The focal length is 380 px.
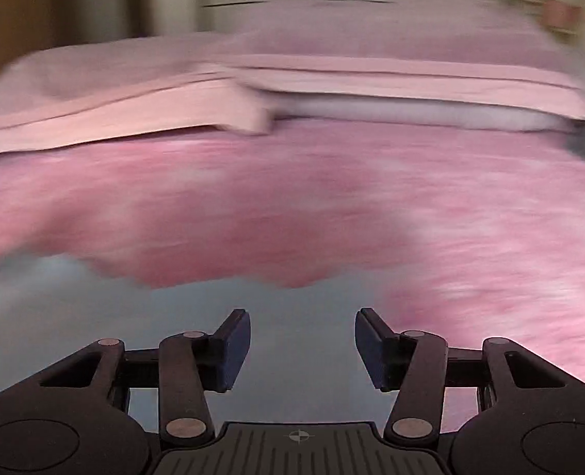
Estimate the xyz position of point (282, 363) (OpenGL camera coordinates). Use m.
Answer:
(-0.007, -0.086, -0.254)

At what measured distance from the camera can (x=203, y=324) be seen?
0.287 m

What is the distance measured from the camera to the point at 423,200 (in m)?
0.455

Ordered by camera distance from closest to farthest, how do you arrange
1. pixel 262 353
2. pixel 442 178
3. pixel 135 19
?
pixel 262 353 → pixel 442 178 → pixel 135 19

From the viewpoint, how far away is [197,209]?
45.7 cm

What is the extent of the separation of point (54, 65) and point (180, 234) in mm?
630

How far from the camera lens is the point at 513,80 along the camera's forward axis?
22.75 inches

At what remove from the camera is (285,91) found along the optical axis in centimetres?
67.4

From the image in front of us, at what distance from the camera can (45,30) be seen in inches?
68.20

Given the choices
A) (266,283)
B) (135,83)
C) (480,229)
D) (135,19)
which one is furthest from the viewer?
(135,19)

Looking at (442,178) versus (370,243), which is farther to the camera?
(442,178)

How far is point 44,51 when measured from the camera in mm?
758

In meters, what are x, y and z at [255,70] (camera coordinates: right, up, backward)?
(-0.065, 0.291, -0.628)

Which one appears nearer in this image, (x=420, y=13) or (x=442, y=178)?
(x=442, y=178)

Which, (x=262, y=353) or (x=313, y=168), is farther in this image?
(x=313, y=168)

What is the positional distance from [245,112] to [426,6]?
491 millimetres

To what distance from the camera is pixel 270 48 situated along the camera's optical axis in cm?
62.9

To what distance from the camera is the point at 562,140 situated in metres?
0.623

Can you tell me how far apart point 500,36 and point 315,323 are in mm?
662

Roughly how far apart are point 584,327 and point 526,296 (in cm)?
6.4

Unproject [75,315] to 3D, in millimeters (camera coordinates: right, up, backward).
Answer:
(-184, -68, -285)

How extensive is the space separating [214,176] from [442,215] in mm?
310

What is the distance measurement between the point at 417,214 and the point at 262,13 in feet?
1.894
